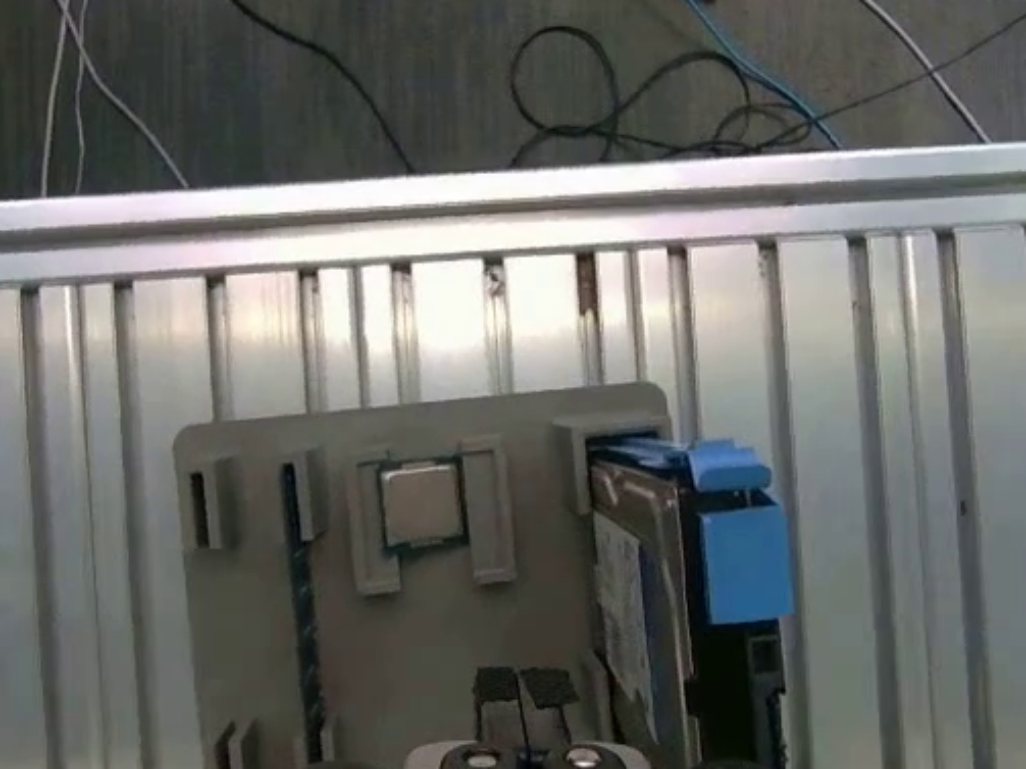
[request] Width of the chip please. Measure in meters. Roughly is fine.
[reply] 0.03
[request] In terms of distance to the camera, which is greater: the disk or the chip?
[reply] chip
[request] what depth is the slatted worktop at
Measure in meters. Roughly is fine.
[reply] 0.34
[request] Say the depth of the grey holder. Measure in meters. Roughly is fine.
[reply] 0.34
